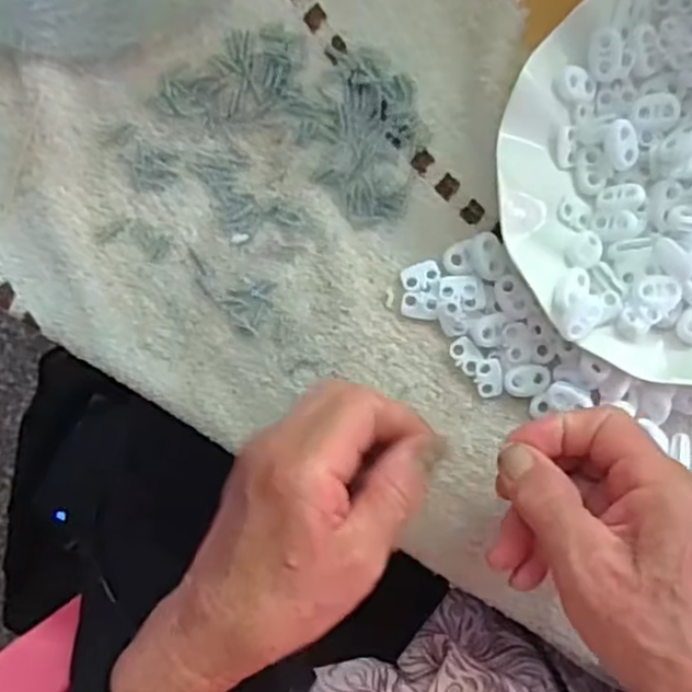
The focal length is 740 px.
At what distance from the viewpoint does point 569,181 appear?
347mm

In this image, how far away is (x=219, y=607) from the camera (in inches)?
10.78

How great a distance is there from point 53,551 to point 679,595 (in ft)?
2.314

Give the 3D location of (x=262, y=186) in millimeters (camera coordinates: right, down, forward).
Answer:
(-37, -74, 367)

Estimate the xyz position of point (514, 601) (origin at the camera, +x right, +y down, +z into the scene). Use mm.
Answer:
(84, 128, 354)

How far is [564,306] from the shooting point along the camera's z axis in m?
0.325

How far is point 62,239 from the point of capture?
368mm

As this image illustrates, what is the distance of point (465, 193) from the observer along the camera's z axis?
361 millimetres

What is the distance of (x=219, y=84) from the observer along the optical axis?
0.369 m

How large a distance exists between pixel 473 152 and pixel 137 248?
0.541 feet

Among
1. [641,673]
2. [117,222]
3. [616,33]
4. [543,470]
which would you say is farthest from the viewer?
[117,222]

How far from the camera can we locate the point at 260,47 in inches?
14.48

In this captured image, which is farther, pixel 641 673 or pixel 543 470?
pixel 543 470

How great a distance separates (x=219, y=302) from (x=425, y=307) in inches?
3.82

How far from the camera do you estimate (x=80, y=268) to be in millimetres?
370

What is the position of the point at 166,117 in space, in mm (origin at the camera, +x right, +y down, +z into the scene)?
(-80, -104, 369)

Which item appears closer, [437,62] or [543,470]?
[543,470]

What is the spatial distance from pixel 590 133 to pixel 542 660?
283 millimetres

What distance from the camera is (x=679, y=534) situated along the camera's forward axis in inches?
10.07

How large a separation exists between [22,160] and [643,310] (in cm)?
28.9

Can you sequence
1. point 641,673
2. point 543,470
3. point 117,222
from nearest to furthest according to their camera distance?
point 641,673
point 543,470
point 117,222

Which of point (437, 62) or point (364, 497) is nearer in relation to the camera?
point (364, 497)

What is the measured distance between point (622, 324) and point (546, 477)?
8.7 cm
